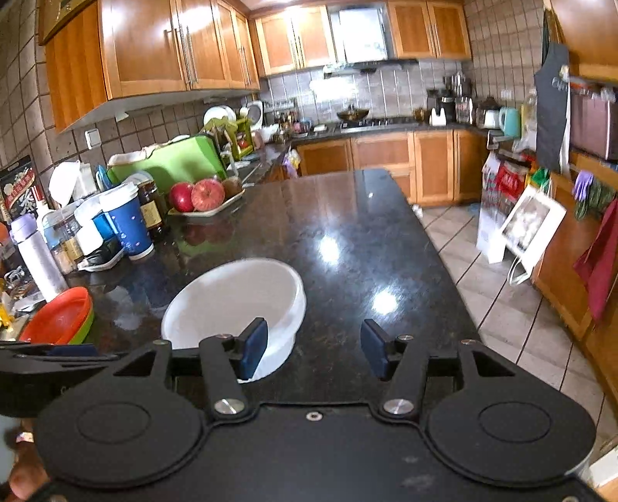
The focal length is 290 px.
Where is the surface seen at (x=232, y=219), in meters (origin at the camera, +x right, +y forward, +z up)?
(-0.187, 0.617, 0.074)

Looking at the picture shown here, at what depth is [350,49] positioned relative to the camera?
7.537ft

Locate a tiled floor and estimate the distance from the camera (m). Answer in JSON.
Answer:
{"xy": [502, 294], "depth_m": 1.611}

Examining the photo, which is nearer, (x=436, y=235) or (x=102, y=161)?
(x=102, y=161)

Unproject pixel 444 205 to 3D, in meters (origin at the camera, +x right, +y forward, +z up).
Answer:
(1.350, 2.823, 0.505)

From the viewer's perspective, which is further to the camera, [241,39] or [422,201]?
[422,201]

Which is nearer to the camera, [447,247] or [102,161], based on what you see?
[102,161]

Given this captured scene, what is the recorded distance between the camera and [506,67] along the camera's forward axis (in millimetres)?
1654

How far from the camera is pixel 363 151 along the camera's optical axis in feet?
8.456

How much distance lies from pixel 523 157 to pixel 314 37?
85.17 inches

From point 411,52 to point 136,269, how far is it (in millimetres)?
2930

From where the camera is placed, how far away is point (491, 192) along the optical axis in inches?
85.25

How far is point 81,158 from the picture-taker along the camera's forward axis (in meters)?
0.867

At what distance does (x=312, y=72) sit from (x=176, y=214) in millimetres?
2758

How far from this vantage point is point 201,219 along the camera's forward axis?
0.653 metres

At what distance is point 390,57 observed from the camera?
227.8cm

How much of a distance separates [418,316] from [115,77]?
42.97 inches

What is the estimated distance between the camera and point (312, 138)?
2.534 metres
